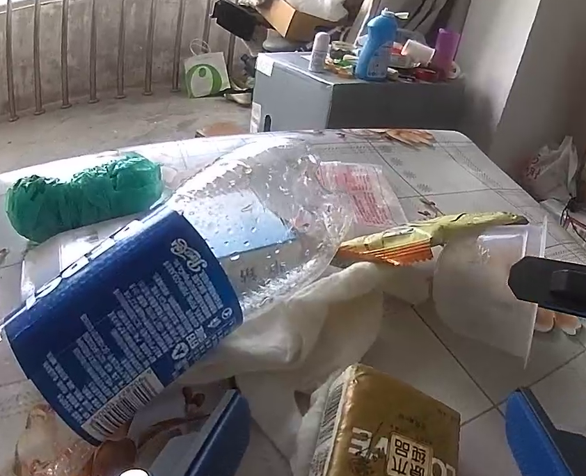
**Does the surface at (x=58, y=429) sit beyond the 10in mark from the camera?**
No

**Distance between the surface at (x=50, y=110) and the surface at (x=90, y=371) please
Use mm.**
That's roughly 2269mm.

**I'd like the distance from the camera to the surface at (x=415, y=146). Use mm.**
Around 463mm.

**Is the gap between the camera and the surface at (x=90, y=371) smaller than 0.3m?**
Yes

